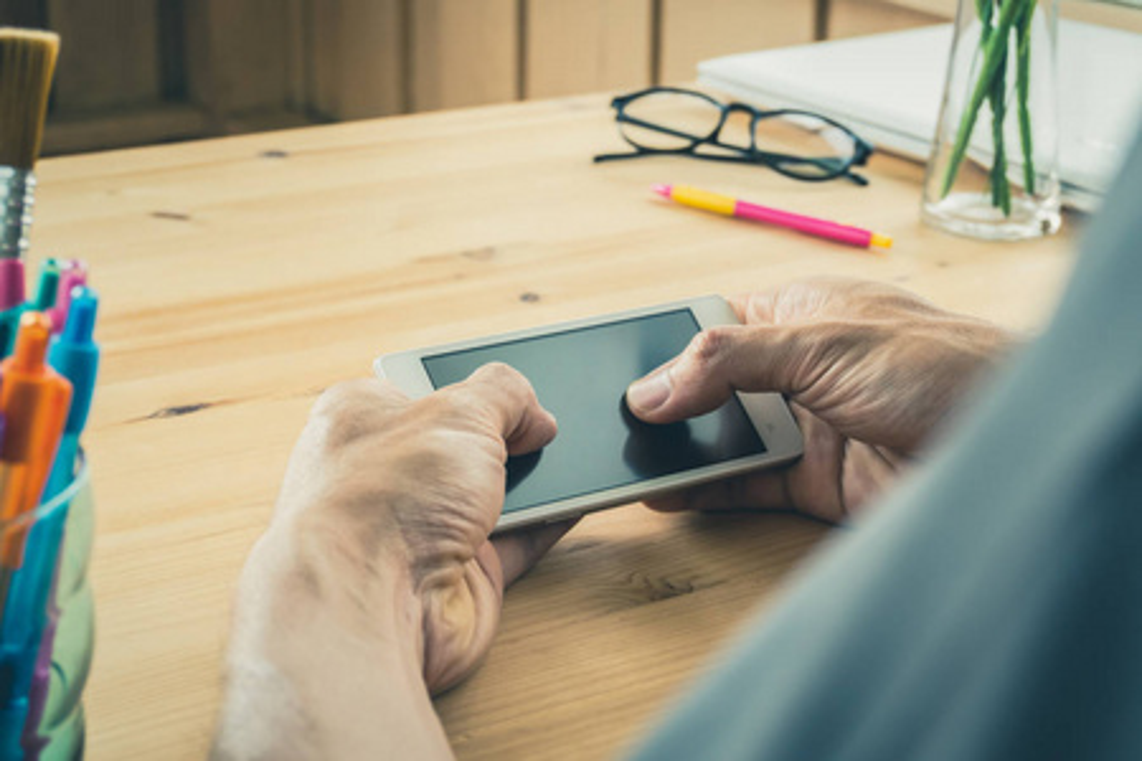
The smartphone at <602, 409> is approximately 7 centimetres in width.
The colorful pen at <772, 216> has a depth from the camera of 106 centimetres.
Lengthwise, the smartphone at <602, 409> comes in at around 16 centimetres.
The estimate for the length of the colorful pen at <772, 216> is 12 centimetres.
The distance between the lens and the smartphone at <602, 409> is 78 centimetres.
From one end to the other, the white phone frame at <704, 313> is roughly 16 centimetres.
